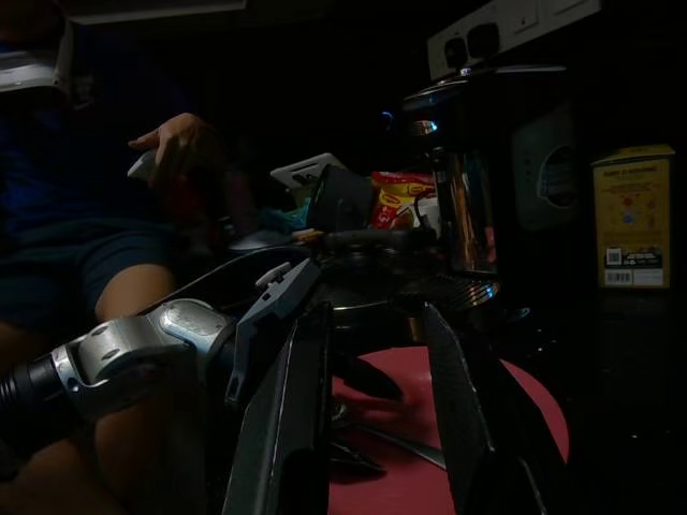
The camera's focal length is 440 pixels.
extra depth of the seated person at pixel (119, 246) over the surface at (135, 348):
0.58 m.
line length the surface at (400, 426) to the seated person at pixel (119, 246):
0.75 m.
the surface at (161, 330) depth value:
0.32 m.
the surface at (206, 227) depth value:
1.19 m.
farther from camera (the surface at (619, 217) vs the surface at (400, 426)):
The surface at (619, 217).
